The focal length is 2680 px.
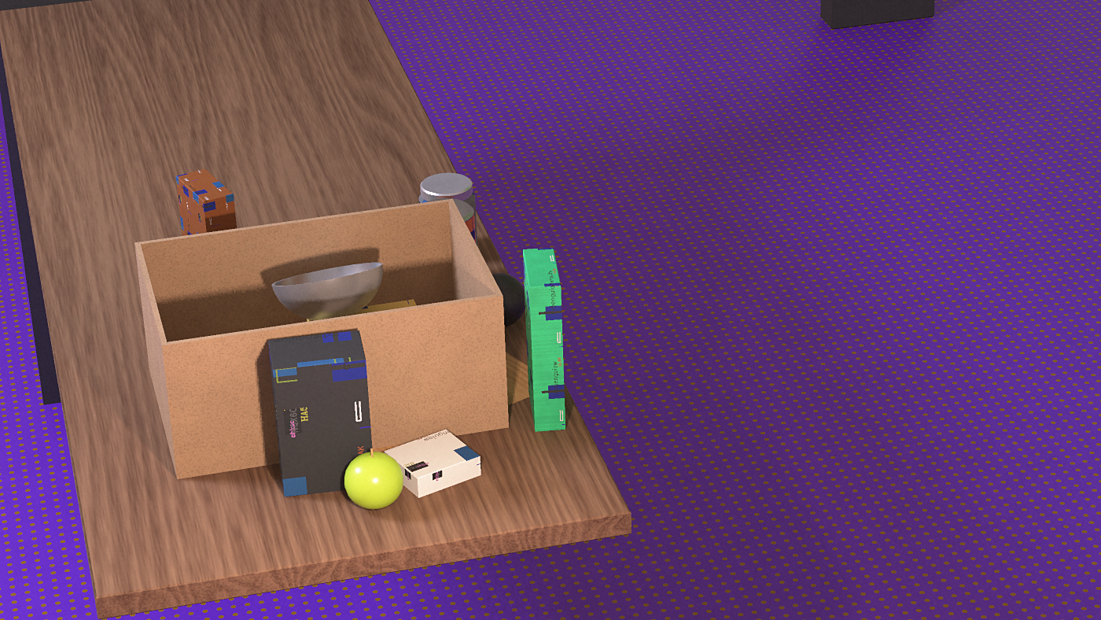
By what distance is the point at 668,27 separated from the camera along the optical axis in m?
6.002

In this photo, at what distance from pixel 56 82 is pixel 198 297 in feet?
3.073

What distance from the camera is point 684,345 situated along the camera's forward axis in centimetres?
470.6

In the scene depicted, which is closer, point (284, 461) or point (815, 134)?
point (284, 461)

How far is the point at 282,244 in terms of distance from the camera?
316.9cm

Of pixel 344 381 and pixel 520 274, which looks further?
pixel 520 274

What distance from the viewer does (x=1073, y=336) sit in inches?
184.67

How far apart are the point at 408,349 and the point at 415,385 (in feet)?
0.156

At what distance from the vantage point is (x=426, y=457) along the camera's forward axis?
295.9 cm

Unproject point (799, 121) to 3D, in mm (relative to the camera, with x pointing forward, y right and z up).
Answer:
(5529, 513, 388)

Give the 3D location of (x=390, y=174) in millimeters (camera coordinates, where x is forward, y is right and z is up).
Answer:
(3671, -219, 186)

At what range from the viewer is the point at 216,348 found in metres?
2.922

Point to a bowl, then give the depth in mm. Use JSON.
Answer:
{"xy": [330, 290], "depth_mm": 3053}

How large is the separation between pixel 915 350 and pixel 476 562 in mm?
980

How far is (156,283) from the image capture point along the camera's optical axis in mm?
3151

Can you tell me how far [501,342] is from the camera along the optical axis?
300.8cm

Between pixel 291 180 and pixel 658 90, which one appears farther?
pixel 658 90

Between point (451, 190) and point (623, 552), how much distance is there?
942 millimetres
